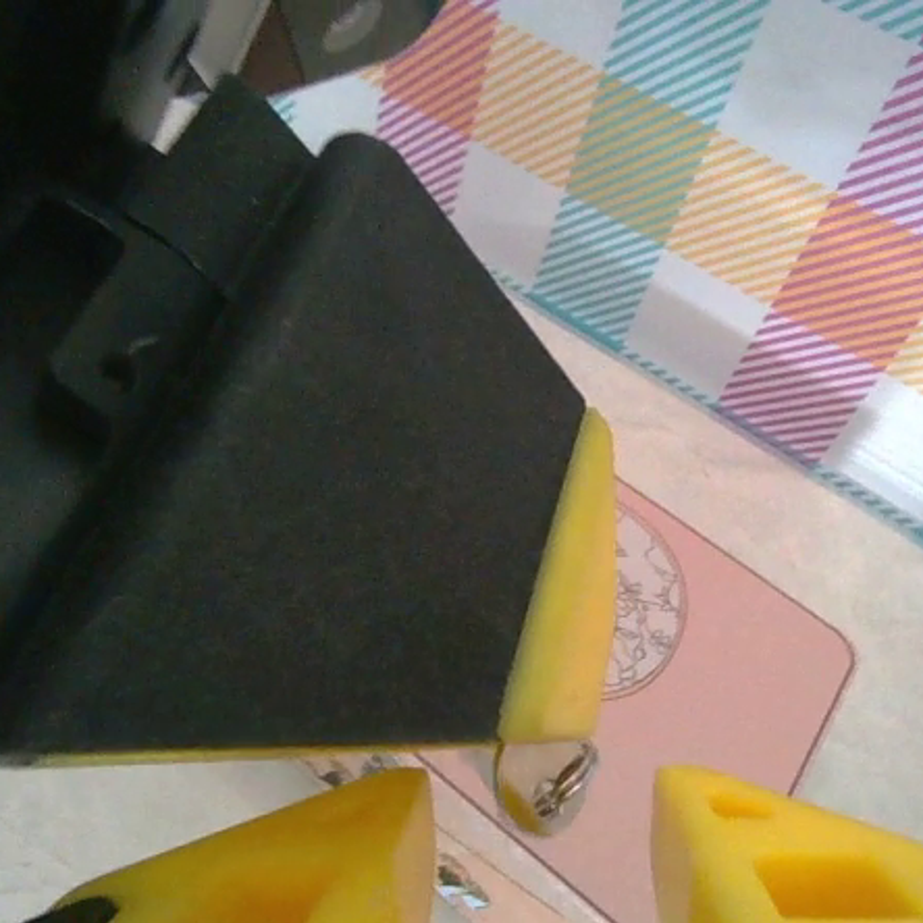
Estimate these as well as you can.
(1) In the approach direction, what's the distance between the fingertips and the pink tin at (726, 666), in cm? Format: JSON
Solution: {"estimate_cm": 20.4}
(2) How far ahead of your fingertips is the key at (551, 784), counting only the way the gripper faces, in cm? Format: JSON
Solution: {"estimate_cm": 0.7}
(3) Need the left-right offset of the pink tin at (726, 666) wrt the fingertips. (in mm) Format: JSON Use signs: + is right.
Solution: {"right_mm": 79}
